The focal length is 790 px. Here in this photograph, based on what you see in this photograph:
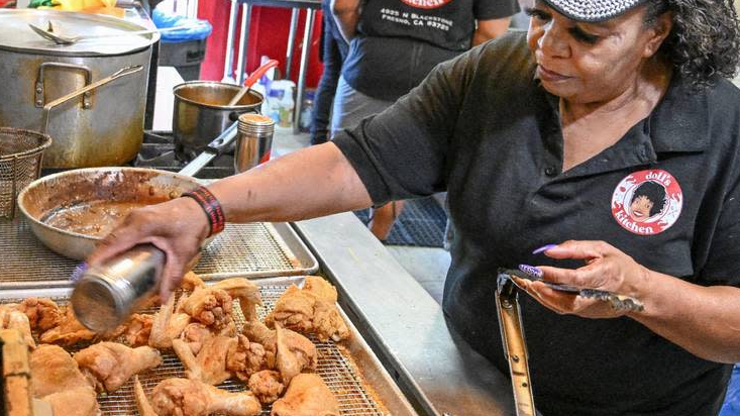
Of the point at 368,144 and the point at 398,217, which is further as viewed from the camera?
the point at 398,217

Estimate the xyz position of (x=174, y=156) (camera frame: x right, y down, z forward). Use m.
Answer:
(-0.63, -0.17, 2.49)

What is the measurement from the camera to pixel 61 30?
2231 millimetres

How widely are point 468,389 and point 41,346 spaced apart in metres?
0.77

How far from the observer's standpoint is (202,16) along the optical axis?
7.37 metres

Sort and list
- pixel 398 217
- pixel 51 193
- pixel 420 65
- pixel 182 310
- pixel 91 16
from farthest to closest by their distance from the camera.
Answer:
pixel 398 217 → pixel 420 65 → pixel 91 16 → pixel 51 193 → pixel 182 310

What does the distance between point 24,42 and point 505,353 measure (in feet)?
4.86

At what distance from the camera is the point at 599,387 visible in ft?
5.56

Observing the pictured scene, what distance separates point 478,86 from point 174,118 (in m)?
1.09

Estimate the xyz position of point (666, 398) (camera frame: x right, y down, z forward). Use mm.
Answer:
(621, 400, 1742)

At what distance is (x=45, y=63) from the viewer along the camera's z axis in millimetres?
1966

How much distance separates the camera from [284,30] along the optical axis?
7.76 meters

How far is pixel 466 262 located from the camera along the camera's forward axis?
5.83ft

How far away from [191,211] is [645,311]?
2.62ft

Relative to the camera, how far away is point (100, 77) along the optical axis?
2.05 m

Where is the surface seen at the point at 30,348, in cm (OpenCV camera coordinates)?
(-58, 24, 131)

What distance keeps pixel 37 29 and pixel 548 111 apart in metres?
1.38

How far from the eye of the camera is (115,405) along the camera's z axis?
1311 millimetres

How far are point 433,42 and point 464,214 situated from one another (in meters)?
2.43

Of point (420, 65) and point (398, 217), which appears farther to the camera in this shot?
point (398, 217)

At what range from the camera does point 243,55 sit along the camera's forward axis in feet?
22.3

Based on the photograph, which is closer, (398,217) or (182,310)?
(182,310)

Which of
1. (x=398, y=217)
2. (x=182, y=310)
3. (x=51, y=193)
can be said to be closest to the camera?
(x=182, y=310)
